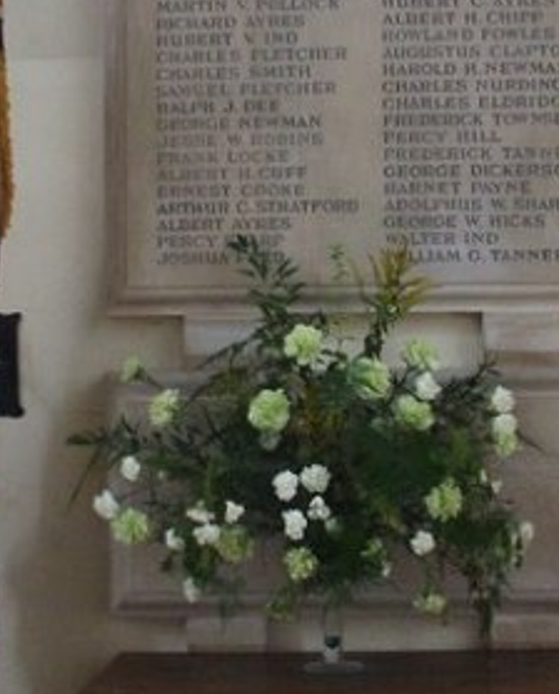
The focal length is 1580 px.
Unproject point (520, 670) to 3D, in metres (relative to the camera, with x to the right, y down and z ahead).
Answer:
(0.45, 0.61, 2.92)

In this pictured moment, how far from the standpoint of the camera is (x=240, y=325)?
3328 millimetres

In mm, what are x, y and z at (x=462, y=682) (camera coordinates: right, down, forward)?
(334, 611, 2829)

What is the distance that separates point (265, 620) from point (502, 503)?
0.55m

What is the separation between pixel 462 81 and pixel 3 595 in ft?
4.81

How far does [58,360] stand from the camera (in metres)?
3.40

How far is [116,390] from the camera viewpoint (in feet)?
10.9

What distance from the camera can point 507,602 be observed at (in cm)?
321

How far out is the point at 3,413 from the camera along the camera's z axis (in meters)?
3.07

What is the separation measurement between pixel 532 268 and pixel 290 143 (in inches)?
22.6

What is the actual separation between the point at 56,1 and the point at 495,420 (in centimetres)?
133

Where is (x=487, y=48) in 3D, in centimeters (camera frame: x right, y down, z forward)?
(44, -63, 335)

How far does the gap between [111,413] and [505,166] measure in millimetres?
978

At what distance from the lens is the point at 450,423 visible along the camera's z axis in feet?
9.98

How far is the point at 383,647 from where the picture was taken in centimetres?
326

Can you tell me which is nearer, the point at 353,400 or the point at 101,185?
the point at 353,400

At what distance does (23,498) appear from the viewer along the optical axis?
3.39 meters

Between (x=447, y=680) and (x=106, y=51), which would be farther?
(x=106, y=51)

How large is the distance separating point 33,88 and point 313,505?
3.93ft

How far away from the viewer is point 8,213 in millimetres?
3123
